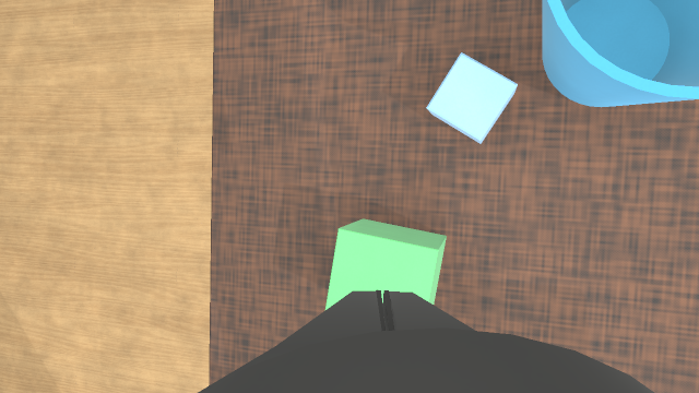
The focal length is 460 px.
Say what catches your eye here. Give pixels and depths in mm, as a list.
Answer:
- cup (626, 43): 213 mm
- block (384, 260): 207 mm

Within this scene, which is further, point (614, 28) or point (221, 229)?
point (221, 229)

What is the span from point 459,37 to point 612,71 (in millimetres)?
124

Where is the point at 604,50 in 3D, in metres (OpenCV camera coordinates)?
(0.119, -0.068, 0.216)

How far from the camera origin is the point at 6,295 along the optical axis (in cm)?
128.3

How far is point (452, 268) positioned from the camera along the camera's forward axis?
0.803 feet

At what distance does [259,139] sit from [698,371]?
250 millimetres

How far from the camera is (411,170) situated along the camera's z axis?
0.248 m

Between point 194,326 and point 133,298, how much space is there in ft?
0.603

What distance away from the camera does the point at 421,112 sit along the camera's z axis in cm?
24.5

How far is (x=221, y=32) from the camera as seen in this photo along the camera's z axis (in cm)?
27.5

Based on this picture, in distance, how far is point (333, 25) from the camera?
0.256m

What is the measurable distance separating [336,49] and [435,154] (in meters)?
0.079

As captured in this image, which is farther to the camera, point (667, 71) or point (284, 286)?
point (284, 286)

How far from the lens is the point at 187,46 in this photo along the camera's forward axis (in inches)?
42.67

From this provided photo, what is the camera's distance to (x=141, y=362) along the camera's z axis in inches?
45.96

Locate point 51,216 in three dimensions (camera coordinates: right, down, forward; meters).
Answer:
(-0.784, 0.053, 1.223)
